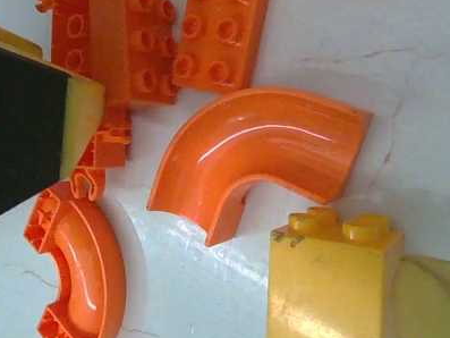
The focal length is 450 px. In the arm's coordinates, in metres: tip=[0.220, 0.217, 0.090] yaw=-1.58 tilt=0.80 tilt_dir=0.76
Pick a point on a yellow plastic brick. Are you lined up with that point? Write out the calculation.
Yellow plastic brick: at (333, 296)
Where the gripper would land if it went straight down: (266, 239)
Gap right in the picture ≈ 0.019 m
Gap up in the picture ≈ -0.013 m
Picture right, in the arm's axes = (cos(yaw), sin(yaw)) = (cos(-1.58), sin(-1.58)) = (-0.009, -1.000)
Picture up, in the arm's axes = (-sin(yaw), cos(yaw)) = (1.000, -0.009)
Move = gap right × picture right + gap up × picture up = 0.019 × (-0.009, -1.000) + (-0.013) × (1.000, -0.009) = (-0.013, -0.019) m
Goal = tip + move = (0.220, 0.217) + (-0.013, -0.019) = (0.207, 0.198) m
Distance to move = √((-0.013)² + (-0.019)²) = 0.023 m
Lined up (within 0.02 m)? 0.023 ≥ 0.02, so no
